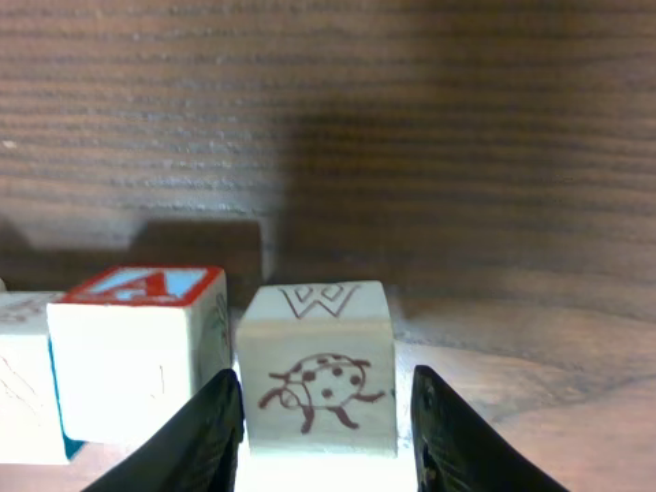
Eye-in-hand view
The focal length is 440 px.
The picture puts the surface at (x=161, y=340) at a depth of 9 cm.
The picture puts the surface at (x=581, y=40) at a depth of 10 cm.
The picture puts the surface at (x=233, y=120) at a depth of 11 cm.
The picture puts the surface at (x=298, y=111) at a depth of 10 cm.
The picture puts the surface at (x=446, y=242) at a depth of 11 cm.
The picture puts the surface at (x=461, y=159) at a depth of 11 cm.
